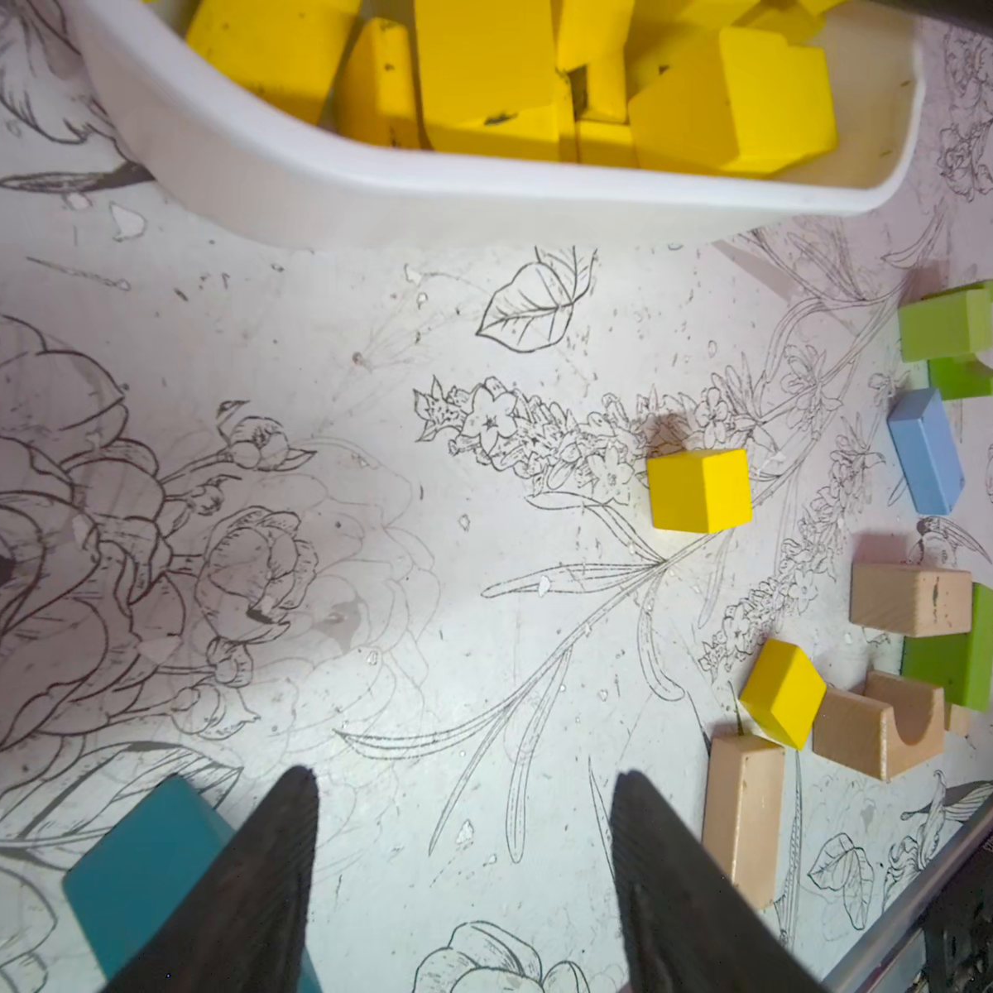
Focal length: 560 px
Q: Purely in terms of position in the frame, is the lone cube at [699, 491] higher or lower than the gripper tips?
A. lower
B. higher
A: B
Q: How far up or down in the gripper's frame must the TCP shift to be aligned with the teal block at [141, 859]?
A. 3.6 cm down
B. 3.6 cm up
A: A
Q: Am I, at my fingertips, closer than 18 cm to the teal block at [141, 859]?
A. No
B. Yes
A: B
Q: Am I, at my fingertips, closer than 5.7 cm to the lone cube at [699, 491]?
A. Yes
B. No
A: B
